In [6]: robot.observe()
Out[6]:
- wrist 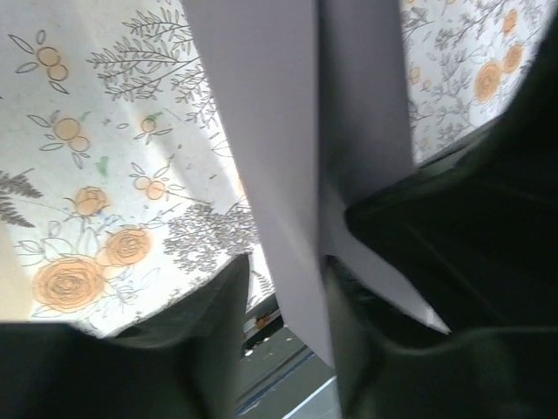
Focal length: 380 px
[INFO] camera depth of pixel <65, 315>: 24.9 centimeters
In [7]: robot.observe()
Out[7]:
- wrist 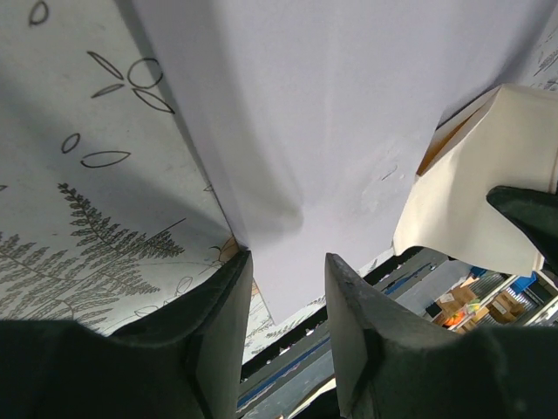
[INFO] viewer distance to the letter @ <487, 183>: 19.6 centimeters
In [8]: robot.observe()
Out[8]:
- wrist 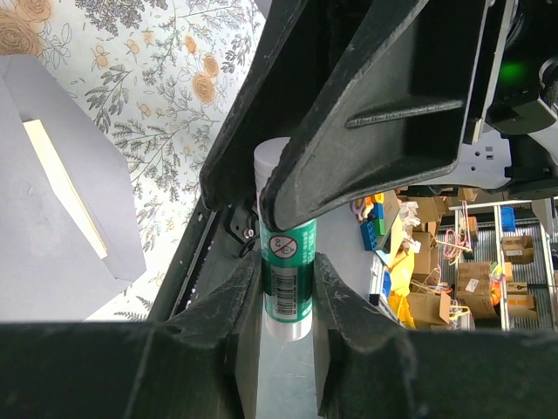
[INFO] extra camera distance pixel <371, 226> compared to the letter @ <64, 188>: 55.7 centimeters
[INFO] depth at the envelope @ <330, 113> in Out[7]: 11.6 centimeters
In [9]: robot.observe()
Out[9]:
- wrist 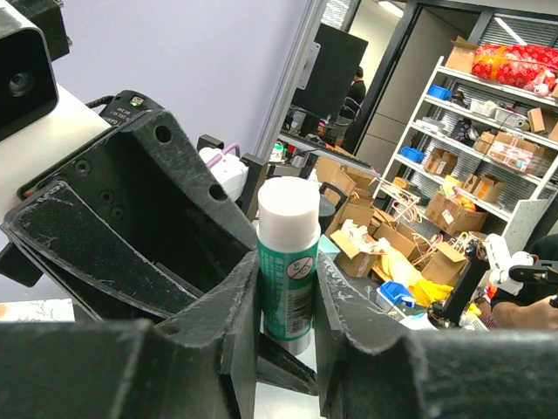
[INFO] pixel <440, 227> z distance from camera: 364.0 centimeters
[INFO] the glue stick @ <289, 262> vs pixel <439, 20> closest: The glue stick @ <289, 262>
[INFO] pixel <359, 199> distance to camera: 331.3 centimeters
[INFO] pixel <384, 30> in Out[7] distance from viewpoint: 10.3 centimeters
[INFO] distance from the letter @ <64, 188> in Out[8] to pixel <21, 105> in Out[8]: 7.4 centimeters
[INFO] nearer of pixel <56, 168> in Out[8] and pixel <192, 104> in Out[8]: Pixel <56, 168> in Out[8]
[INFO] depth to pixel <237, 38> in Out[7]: 7.9 centimeters
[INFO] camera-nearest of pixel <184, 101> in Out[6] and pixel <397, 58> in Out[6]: Pixel <397, 58> in Out[6]
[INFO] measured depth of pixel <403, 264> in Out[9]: 316.4 centimeters
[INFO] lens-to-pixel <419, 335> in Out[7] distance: 6.8 centimeters
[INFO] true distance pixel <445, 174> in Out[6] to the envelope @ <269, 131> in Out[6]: 7.6 centimeters
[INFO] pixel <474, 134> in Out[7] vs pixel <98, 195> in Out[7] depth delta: 9.9 centimeters
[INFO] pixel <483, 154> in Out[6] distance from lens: 6.1 centimeters
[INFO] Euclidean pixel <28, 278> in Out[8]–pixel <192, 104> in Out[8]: 27.4 centimeters
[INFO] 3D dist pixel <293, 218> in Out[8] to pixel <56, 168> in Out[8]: 30.7 centimeters
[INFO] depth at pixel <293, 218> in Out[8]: 10.0 centimeters
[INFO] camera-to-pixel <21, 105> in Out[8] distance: 31.4 centimeters
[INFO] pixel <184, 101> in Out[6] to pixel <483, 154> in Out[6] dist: 20.4 centimeters
